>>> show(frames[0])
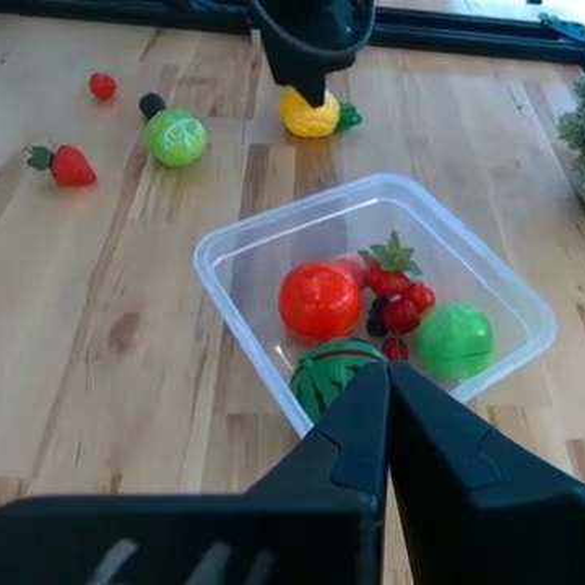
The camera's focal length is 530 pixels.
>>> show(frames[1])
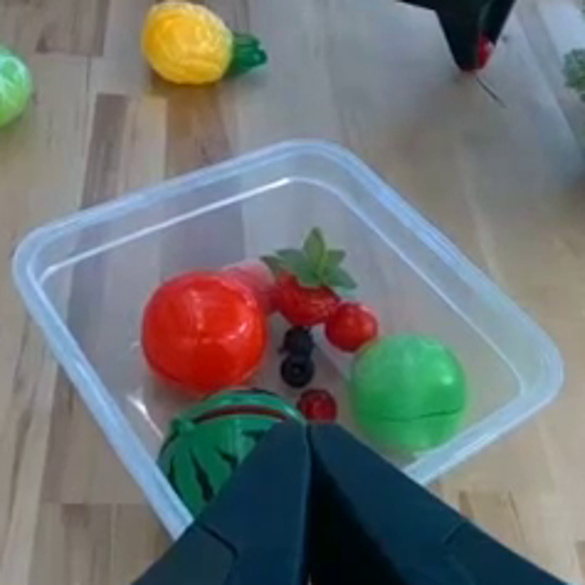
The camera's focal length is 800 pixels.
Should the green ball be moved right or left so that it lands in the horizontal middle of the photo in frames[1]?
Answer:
left
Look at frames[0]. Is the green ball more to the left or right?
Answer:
right
